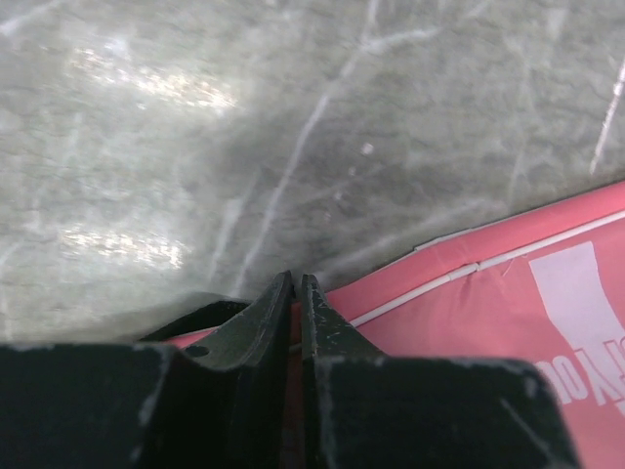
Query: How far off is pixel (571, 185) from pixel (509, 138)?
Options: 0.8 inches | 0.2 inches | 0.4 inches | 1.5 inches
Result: 1.5 inches
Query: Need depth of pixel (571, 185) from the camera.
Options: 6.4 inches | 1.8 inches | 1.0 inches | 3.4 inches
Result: 6.4 inches
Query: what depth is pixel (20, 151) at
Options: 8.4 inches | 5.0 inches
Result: 5.0 inches
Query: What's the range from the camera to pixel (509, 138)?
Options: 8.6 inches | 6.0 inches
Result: 6.0 inches
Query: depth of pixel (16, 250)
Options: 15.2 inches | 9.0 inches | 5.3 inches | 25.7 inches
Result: 5.3 inches
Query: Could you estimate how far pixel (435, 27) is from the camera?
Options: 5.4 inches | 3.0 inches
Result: 5.4 inches
